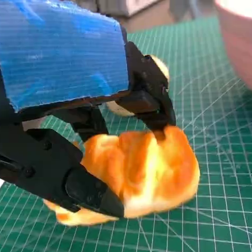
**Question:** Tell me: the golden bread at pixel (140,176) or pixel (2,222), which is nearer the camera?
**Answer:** the golden bread at pixel (140,176)

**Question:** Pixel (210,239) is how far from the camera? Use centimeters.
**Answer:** 12.5cm

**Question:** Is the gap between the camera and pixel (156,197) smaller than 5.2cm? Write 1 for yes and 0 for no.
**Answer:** 0

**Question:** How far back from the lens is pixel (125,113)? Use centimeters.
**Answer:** 22.6cm

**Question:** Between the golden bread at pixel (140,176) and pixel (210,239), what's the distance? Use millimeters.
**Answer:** 59mm

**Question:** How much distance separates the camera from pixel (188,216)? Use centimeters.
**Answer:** 13.9cm

